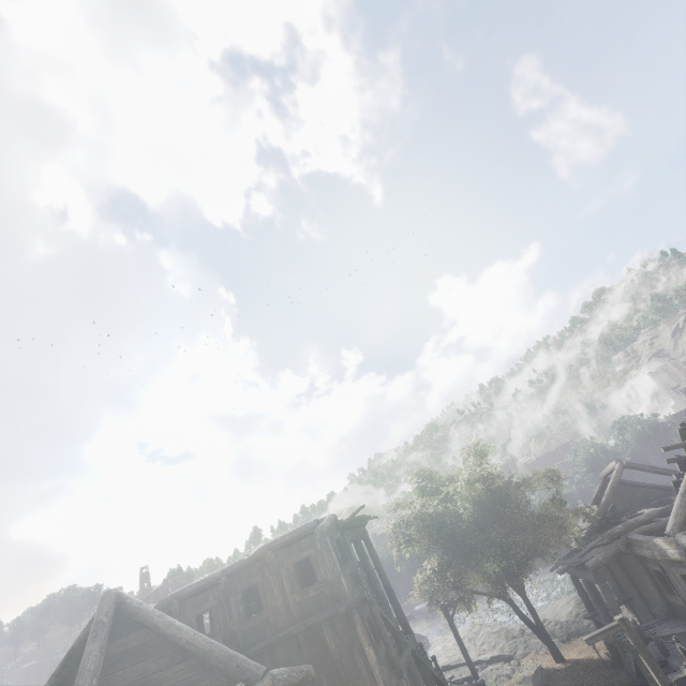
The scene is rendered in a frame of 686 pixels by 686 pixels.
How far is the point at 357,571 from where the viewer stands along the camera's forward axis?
14586 mm

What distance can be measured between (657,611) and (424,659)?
11281 millimetres

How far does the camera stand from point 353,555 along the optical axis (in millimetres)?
14945

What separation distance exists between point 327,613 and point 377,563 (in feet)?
22.6

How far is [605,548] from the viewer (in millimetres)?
17297

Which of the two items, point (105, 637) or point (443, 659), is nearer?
point (105, 637)

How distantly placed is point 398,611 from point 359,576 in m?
5.20

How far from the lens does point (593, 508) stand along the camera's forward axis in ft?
71.6

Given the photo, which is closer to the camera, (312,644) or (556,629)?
(312,644)

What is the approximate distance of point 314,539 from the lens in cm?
1365

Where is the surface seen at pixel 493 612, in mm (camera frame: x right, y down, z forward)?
(18797, 33648, 42812)

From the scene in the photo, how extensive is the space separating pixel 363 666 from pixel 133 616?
7539 millimetres

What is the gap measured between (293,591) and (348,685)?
3299mm

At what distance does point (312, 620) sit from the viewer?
12.4 meters

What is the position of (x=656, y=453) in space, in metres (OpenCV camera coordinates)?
(50.79, 17.97, 55.56)

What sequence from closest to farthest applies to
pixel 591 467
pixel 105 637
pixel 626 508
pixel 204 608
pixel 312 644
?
pixel 105 637 < pixel 312 644 < pixel 204 608 < pixel 626 508 < pixel 591 467

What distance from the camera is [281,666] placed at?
12094mm

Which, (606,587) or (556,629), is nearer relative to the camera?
(606,587)

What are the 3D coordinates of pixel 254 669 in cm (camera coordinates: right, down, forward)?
(-212, 781, 821)

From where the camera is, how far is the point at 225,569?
14094mm

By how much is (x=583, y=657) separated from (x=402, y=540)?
11699 mm

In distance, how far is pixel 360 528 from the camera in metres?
18.4

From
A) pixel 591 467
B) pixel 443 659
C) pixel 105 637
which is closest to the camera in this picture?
pixel 105 637
